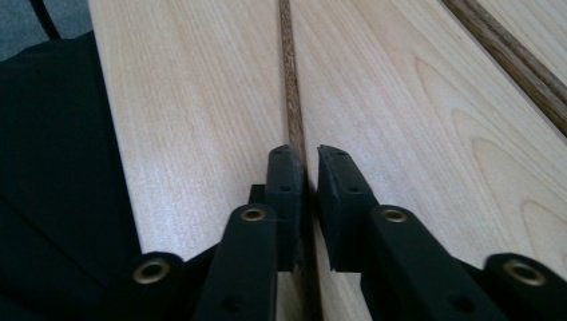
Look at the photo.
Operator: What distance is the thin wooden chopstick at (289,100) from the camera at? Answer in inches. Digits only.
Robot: 5.1
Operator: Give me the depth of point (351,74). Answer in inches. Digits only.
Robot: 5.3
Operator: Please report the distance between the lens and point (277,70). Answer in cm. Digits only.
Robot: 13.6
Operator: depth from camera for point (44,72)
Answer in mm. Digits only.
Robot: 181
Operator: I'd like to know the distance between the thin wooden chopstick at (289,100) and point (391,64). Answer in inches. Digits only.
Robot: 2.1
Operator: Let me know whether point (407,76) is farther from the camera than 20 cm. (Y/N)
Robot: N
